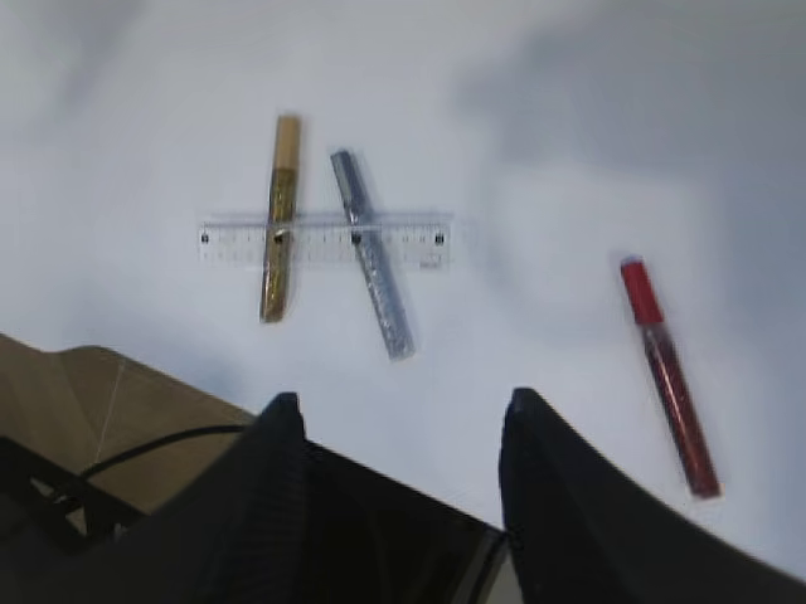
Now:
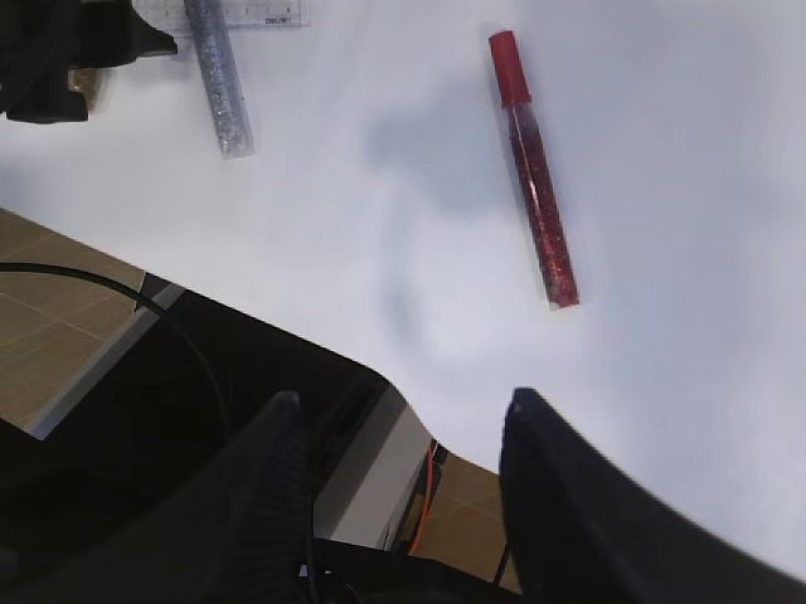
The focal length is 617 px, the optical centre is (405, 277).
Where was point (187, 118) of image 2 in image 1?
[358, 328]
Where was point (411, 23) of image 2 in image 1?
[548, 250]
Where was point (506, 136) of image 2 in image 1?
[641, 345]
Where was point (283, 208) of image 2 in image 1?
[441, 402]
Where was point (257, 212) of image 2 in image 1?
[418, 405]
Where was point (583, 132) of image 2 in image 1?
[715, 343]
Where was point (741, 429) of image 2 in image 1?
out of view
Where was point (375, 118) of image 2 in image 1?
[520, 329]
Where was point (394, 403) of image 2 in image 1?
hidden
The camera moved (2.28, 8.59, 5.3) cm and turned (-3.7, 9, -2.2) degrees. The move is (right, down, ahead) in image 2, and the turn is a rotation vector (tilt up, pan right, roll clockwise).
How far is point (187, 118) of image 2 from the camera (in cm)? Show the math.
In image 1: (358, 328)
Lens distortion: small
Without the rotation = (358, 328) rotated by (3.7, -9, 2.2) degrees = (258, 285)
Parallax in y = 285 - 118 = 167 px
Pixels from centre = 285 - 277 = 8 px
Depth = (focal length * move down - pixels from centre * move ahead) / parallax = (617 * 8.59 - 8 * 5.3) / 167 = (5300.03 - 42.4) / 167 = 5257.63 / 167 = 31.5 cm
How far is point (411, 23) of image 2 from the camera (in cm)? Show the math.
In image 1: (548, 250)
Lens distortion: small
Without the rotation = (548, 250) rotated by (3.7, -9, 2.2) degrees = (451, 215)
Parallax in y = 215 - 23 = 192 px
Pixels from centre = 215 - 277 = -62 px
Depth = (focal length * move down - pixels from centre * move ahead) / parallax = (617 * 8.59 - (-62) * 5.3) / 192 = (5300.03 - (-328.6)) / 192 = 5628.63 / 192 = 29.3 cm
